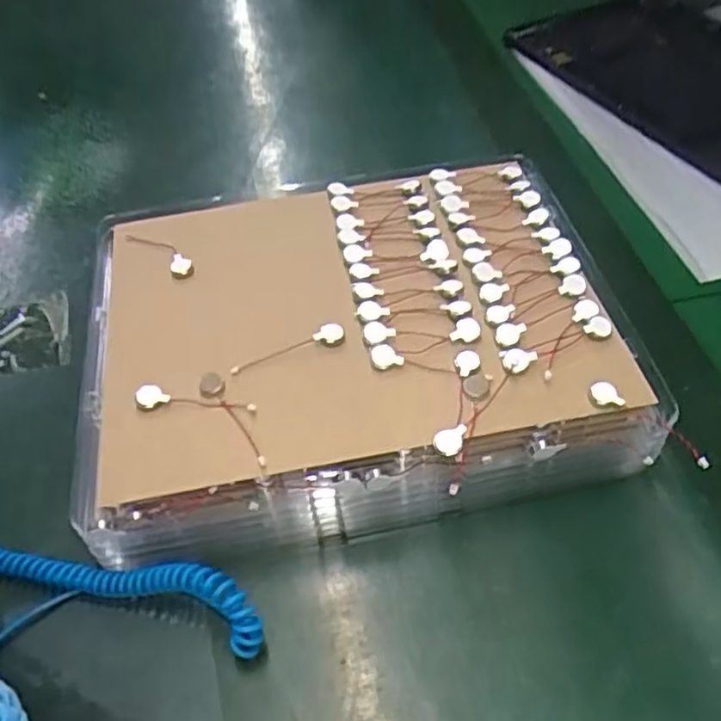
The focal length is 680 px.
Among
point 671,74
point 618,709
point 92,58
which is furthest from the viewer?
point 92,58

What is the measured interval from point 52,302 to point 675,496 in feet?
0.985

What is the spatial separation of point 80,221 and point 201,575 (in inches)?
9.88

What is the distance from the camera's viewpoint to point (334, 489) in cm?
23.7

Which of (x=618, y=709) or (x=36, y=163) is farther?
(x=36, y=163)

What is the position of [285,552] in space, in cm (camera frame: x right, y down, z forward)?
(-2.8, 7.1, 25.4)

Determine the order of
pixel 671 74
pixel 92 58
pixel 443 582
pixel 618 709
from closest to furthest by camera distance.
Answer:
1. pixel 618 709
2. pixel 443 582
3. pixel 671 74
4. pixel 92 58

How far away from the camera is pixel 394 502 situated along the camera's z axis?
0.246 metres

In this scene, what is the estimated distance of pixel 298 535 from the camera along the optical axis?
0.820 feet

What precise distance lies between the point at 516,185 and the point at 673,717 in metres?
0.217

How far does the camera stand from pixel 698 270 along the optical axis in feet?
1.126

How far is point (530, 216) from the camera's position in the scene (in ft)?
0.977

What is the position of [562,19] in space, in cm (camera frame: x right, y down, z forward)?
(13.9, -23.5, 47.0)

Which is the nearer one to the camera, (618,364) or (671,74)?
(618,364)

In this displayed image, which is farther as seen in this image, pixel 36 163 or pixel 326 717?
pixel 36 163

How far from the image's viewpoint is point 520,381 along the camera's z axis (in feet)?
0.813

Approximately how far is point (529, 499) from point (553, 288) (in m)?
0.084

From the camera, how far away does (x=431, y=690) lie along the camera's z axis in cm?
22.4

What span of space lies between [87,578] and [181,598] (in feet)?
0.117

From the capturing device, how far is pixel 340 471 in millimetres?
236

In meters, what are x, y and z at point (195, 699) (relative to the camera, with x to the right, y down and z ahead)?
(-0.054, 0.112, 0.225)

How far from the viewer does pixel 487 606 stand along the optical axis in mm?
238

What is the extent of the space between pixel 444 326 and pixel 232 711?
154 mm
